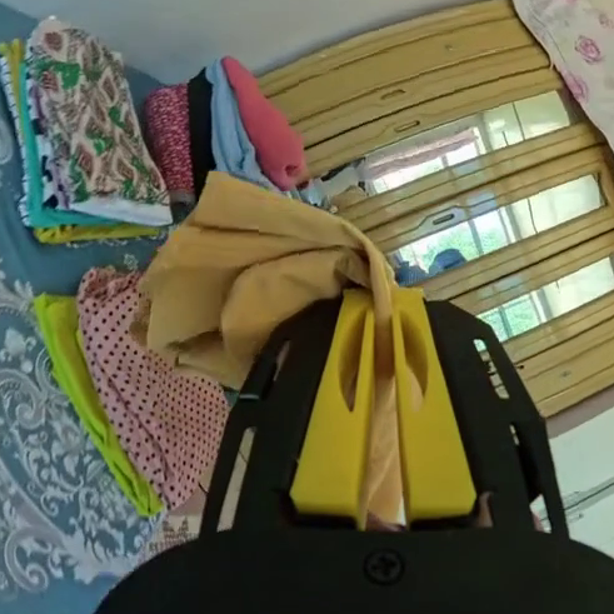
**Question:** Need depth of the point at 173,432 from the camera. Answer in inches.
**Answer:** 24in

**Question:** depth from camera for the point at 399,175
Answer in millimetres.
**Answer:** 1397mm

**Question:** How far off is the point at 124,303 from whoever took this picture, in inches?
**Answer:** 23in

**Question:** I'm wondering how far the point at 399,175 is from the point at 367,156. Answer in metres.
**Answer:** 0.16m

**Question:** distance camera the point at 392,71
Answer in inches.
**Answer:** 49in

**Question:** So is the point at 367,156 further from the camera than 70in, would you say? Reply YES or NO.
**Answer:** NO

